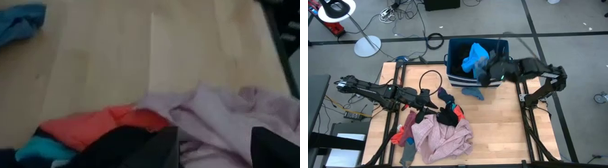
- hmm, the pink garment at (232,127)... left of my hand or right? Answer in JSON.
- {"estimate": "right"}
- How far forward, along the gripper's axis, is the pink garment at (232,127) from the tips of the jaws? Answer in m. Answer in JSON.
- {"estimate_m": 0.195}
